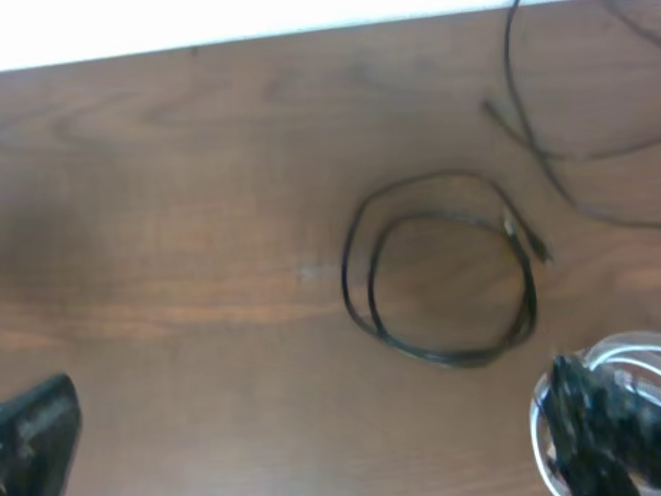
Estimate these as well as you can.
Question: Tell me how far it is between the spot at (420,262) and the spot at (289,485).
1: 1.8 inches 2: 3.8 inches 3: 0.8 inches 4: 8.3 inches
Answer: 4

Question: Tell me how far it is between the spot at (420,193) and the spot at (352,360).
1: 6.7 inches 2: 12.9 inches 3: 3.5 inches
Answer: 1

Question: Tell me how far it is between the spot at (476,337) and the spot at (595,269).
1: 4.8 inches 2: 2.2 inches
Answer: 1

Question: Depth to the spot at (602,229), please.
1: 16.9 inches 2: 29.0 inches
Answer: 1

Question: Estimate the camera's range to the spot at (352,360).
1: 4.3 inches 2: 2.3 inches 3: 8.1 inches 4: 15.1 inches
Answer: 4

Question: Depth reading at the spot at (595,269)?
1: 16.2 inches 2: 58.4 inches 3: 30.8 inches
Answer: 1

